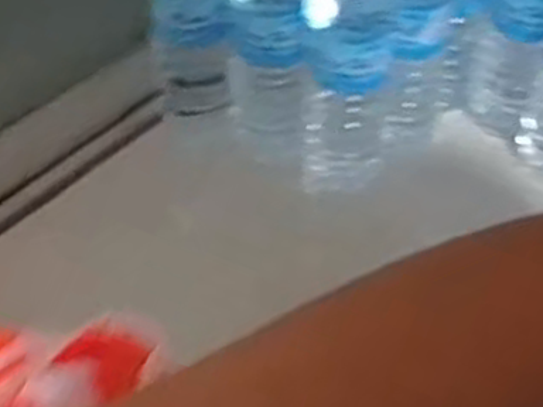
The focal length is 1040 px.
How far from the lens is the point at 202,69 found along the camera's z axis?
806 mm

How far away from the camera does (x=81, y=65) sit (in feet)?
2.95

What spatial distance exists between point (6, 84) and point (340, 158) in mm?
297

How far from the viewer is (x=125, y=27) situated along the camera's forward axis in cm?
87.3

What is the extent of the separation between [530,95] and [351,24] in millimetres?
165

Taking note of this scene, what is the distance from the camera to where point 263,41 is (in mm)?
746

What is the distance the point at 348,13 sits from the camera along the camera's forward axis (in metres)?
0.75

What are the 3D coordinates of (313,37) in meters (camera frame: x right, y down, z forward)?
(0.029, -0.116, 0.729)

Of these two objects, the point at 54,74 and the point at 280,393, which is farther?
the point at 54,74

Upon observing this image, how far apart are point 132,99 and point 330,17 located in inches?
6.60

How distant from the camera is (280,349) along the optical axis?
1.041ft

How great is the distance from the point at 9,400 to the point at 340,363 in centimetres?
10.8

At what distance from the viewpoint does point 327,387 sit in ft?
1.04

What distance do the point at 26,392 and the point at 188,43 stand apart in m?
0.48

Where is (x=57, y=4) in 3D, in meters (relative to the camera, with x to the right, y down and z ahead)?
(-0.176, -0.163, 0.871)

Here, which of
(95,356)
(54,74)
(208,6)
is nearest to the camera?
(95,356)

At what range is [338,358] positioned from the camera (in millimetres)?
320

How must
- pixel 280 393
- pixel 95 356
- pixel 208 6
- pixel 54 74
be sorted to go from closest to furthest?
pixel 280 393 < pixel 95 356 < pixel 208 6 < pixel 54 74

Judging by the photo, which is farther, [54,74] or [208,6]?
[54,74]

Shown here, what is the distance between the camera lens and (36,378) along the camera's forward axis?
344 mm

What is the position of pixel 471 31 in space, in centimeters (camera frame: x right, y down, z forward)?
(15.5, -13.3, 80.1)
